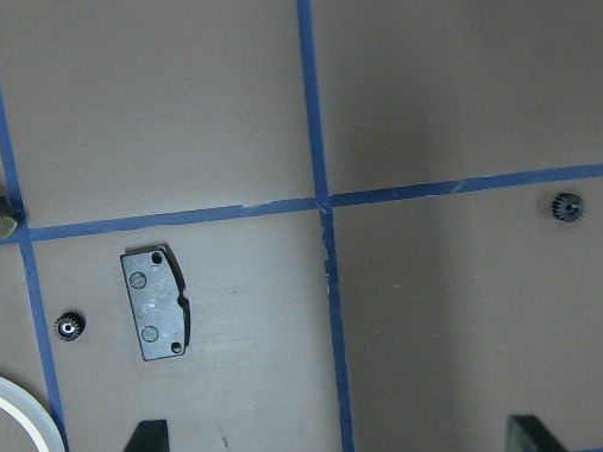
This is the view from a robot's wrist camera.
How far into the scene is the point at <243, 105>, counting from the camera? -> Roughly 41.9 centimetres.
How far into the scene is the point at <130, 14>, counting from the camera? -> Roughly 40.8 centimetres.
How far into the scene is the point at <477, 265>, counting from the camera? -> Roughly 44.0 centimetres.
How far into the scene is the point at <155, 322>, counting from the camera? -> Roughly 43.9 centimetres.
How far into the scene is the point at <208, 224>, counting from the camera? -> Roughly 43.5 centimetres.
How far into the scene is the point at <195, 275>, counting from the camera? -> Roughly 44.2 centimetres.
